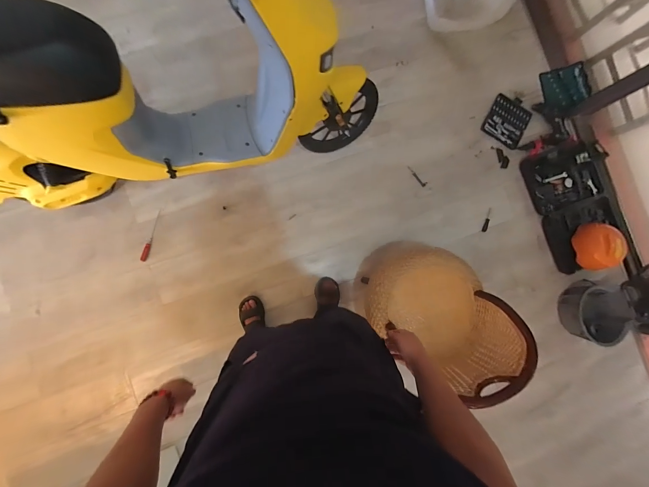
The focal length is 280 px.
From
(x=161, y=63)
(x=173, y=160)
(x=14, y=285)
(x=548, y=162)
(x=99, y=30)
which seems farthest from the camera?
(x=548, y=162)

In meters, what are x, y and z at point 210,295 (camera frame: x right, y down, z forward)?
(-0.542, 0.248, 1.350)

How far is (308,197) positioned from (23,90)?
985 millimetres

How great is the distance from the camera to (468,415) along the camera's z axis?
47.3 centimetres

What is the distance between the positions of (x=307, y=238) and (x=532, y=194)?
50.40 inches

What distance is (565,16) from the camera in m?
1.548

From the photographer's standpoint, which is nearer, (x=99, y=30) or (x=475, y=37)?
(x=99, y=30)

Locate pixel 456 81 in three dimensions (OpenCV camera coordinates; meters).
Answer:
(0.690, -0.848, 1.480)

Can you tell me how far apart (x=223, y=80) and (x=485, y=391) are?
5.824ft

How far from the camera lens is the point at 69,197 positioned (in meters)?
1.037

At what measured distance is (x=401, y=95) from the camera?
1.490m

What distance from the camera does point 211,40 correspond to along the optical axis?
55.51 inches

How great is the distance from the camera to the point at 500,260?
5.107 feet

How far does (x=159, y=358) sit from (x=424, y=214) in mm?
1474

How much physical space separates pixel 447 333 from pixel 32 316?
1716 millimetres

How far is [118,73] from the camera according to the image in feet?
2.562

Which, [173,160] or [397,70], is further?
[397,70]

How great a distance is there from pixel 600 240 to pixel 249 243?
5.745ft

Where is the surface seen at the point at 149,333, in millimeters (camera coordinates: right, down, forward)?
(-786, 405, 1273)

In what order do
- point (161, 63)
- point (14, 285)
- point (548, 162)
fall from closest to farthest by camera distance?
point (14, 285), point (161, 63), point (548, 162)

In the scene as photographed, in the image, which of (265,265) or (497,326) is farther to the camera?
(265,265)

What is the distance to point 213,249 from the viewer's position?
1344mm

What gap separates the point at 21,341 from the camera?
46.43 inches
